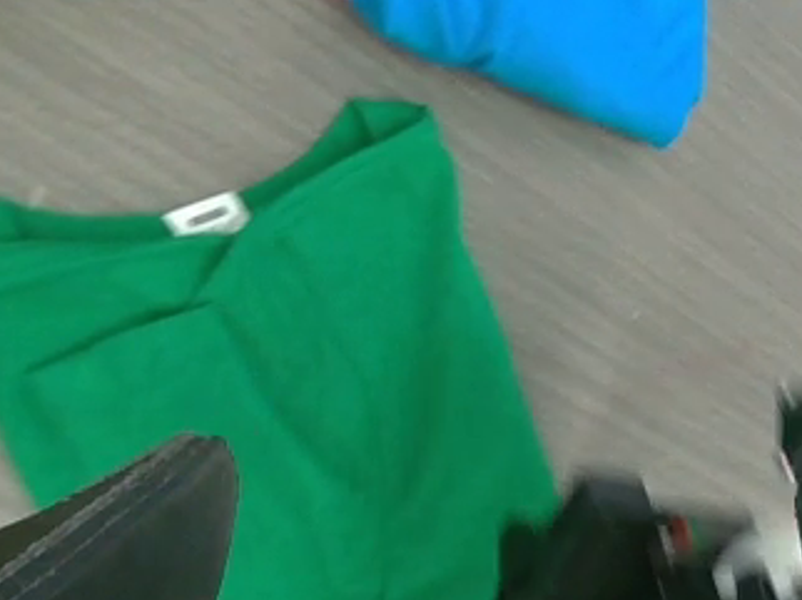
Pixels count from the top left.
Question: Relative to the white tag at (220, 212), is the camera's pointing error a leftward one?
Answer: no

Question: If you read the photo like a line of Hebrew text, does the white tag at (220, 212) come before or after the middle?
Answer: after

